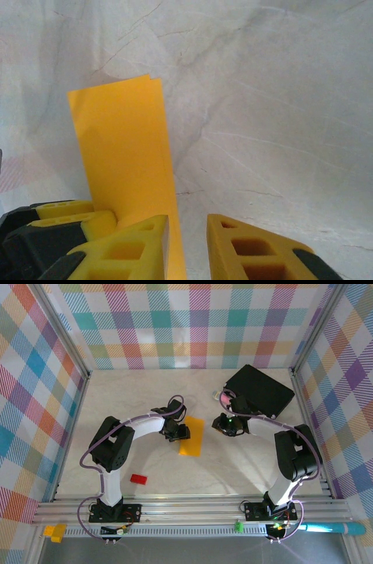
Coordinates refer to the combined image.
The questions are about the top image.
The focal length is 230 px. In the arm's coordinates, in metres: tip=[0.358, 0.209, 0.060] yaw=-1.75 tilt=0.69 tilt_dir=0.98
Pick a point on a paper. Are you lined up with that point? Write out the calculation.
Paper: at (125, 151)
Where the gripper would land if it went straight down: (238, 189)
Offset right in the picture: about -0.097 m
Offset up in the picture: about 0.008 m
Picture right, in the arm's axes = (cos(yaw), sin(yaw)) = (cos(-1.75), sin(-1.75)) = (-0.178, -0.984)
Picture up, in the arm's axes = (-sin(yaw), cos(yaw)) = (0.984, -0.178)
Move = offset right * picture right + offset up * picture up = -0.097 * (-0.178, -0.984) + 0.008 * (0.984, -0.178) = (0.025, 0.094) m
Target = tip + move = (0.358, 0.209) + (0.025, 0.094) = (0.383, 0.303) m
Length of the move = sqrt(0.025^2 + 0.094^2) = 0.097 m
Lined up (within 0.02 m)? 0.097 >= 0.02, so no
